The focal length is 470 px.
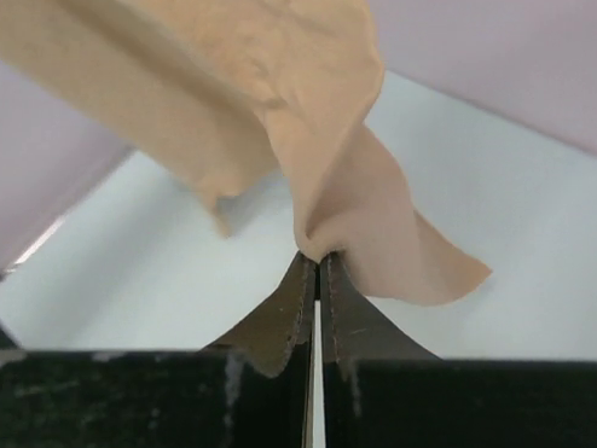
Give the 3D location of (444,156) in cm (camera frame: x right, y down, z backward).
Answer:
(21.8, -10.1, -70.1)

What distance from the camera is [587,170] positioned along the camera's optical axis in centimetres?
63.5

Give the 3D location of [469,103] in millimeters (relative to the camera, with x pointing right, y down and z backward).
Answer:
(265, -187, -724)

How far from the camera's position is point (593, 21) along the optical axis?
1.641 feet

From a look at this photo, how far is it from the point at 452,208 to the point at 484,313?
0.517 feet

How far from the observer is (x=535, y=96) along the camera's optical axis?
62.5 cm

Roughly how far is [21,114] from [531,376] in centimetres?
85.0

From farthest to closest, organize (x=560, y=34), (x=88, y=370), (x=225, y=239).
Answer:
(x=225, y=239), (x=560, y=34), (x=88, y=370)

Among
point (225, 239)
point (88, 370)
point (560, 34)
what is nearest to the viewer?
point (88, 370)

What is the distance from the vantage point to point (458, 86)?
0.703 m

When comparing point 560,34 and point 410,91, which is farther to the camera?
point 410,91

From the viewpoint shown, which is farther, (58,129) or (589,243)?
(58,129)

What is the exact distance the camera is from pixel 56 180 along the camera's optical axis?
2.733ft

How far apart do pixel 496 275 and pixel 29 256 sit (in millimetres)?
724

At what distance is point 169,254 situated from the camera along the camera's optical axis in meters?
0.718

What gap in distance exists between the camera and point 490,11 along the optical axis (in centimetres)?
57.4

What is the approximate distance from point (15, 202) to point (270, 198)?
0.429m

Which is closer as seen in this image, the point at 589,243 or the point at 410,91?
the point at 589,243

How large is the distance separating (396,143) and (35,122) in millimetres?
570

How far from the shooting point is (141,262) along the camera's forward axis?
722 mm

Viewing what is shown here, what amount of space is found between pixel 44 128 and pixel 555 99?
76.6 centimetres

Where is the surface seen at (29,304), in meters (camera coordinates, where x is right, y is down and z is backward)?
(-0.413, 0.125, -0.735)

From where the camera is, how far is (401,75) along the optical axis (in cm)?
77.0
